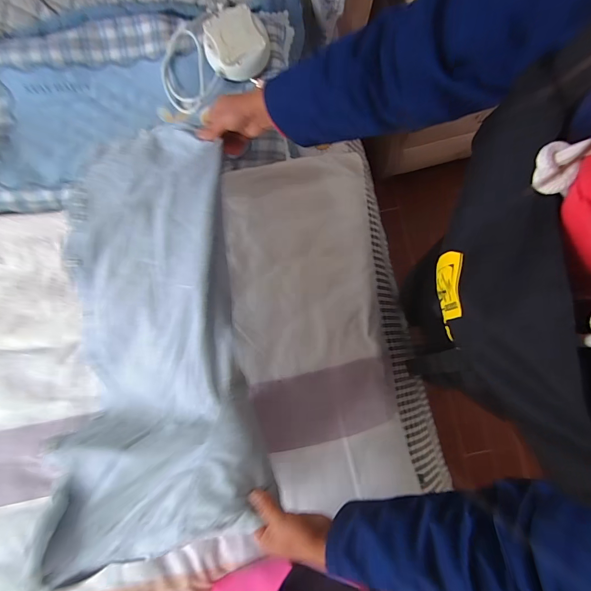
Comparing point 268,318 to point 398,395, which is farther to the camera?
point 398,395

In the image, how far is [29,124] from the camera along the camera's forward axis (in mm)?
683

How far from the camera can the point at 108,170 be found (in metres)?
0.572

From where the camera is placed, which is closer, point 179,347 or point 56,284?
point 179,347

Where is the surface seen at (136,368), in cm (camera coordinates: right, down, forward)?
(-22.8, 10.6, 49.6)

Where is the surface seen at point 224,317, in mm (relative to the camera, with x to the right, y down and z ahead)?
(-100, 33, 492)

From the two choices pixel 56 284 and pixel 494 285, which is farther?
pixel 56 284

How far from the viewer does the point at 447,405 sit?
128.3cm

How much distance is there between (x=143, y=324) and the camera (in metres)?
0.498

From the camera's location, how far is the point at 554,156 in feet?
0.550

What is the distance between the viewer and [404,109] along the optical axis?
36.2 centimetres

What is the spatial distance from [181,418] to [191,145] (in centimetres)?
41.1

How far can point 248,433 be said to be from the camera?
45.4cm

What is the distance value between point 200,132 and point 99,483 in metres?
0.521

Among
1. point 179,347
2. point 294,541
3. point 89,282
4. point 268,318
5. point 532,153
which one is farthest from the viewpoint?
point 268,318

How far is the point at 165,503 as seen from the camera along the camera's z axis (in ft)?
1.396

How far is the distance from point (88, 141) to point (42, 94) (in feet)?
0.471

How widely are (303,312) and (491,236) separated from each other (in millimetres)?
426

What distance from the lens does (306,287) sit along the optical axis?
25.62 inches

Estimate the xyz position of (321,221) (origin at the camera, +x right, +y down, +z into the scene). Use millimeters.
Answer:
(52, -144, 681)

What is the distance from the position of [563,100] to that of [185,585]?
768 millimetres

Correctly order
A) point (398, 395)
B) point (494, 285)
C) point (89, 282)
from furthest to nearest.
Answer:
point (398, 395), point (89, 282), point (494, 285)

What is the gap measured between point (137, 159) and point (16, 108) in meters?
0.348
